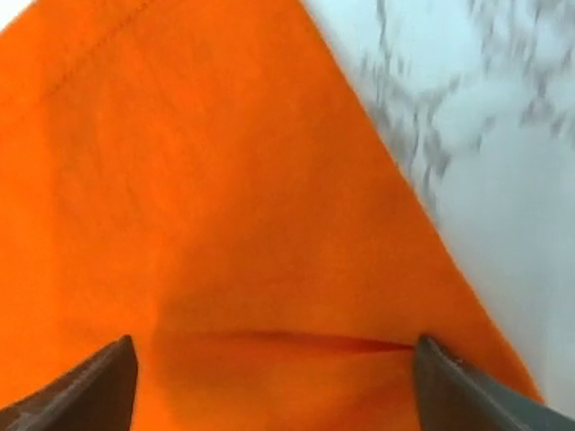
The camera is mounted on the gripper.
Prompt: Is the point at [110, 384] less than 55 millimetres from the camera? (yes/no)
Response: No.

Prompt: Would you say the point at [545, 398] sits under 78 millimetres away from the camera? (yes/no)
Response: No.

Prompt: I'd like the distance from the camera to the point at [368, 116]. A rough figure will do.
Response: Estimated at 151 millimetres.

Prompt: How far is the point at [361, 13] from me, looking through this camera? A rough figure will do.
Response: I'd estimate 150 millimetres.

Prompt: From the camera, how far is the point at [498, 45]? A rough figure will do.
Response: Depth: 145 millimetres.

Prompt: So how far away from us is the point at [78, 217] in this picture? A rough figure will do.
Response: I'd estimate 158 millimetres.

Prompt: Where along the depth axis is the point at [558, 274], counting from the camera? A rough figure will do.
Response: Looks like 146 millimetres.

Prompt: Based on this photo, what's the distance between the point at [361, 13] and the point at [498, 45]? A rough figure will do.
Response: It's about 32 millimetres.

